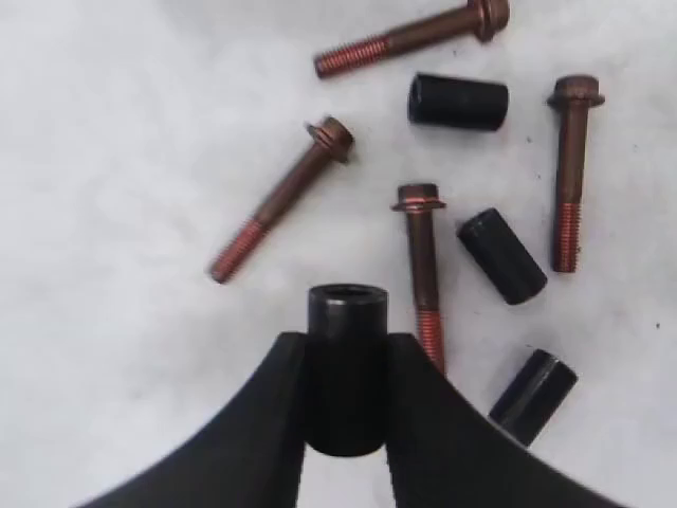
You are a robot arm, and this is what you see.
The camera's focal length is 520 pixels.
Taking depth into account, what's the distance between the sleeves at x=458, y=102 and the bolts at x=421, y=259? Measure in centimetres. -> 5.9cm.
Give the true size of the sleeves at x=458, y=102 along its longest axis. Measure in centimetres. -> 3.6cm.
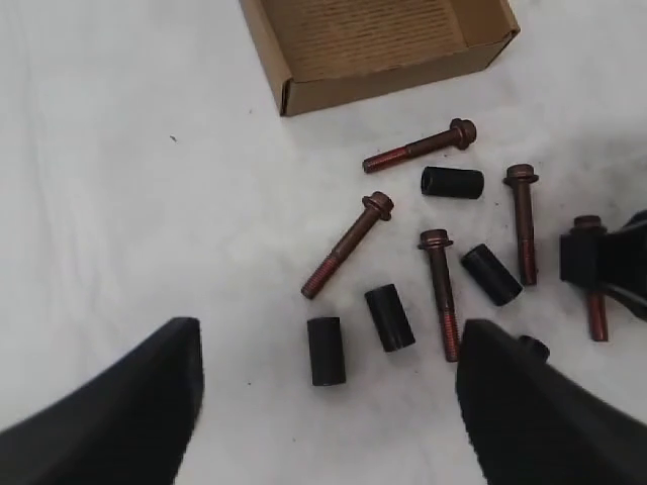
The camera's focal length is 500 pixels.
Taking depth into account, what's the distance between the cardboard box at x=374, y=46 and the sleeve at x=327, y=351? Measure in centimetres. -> 19.7cm.
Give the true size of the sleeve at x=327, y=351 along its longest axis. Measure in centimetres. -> 3.4cm.
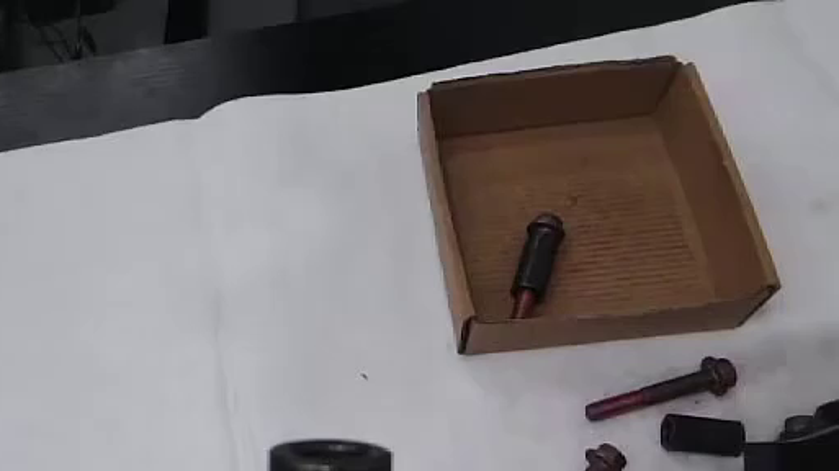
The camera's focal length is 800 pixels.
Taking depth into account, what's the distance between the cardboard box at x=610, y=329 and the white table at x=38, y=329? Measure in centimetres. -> 30.3cm.
